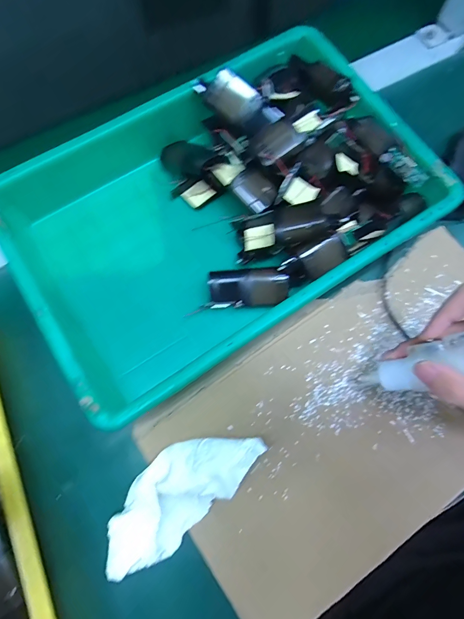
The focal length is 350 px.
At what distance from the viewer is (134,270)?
13.84 inches

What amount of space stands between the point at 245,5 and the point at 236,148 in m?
0.78

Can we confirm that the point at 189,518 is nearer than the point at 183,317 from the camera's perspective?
Yes

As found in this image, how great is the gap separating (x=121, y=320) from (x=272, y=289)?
0.485 ft

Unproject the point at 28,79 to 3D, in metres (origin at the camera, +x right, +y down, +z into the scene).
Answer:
(-0.526, -0.595, 0.895)

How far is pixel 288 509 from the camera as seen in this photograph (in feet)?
0.96

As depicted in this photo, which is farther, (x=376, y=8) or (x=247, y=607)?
(x=376, y=8)

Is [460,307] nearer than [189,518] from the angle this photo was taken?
Yes

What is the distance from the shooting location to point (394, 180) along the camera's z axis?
0.32 meters

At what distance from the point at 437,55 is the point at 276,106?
0.25 m

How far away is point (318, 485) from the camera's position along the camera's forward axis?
0.972ft

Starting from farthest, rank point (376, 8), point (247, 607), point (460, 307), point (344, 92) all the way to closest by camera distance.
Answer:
point (376, 8) → point (344, 92) → point (247, 607) → point (460, 307)

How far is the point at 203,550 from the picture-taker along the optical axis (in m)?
0.29

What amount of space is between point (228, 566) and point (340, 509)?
0.10 meters

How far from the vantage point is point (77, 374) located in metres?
0.27

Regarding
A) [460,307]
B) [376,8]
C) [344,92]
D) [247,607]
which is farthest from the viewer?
[376,8]

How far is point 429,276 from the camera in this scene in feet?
1.14

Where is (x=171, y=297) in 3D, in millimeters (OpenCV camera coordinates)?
(-60, -12, 344)

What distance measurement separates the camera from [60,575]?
281 mm

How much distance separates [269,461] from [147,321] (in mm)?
171

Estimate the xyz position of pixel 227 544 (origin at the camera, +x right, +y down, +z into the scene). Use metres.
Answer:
(-0.004, 0.195, 0.287)

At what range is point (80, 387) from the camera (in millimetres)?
261

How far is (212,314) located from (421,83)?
0.42 m
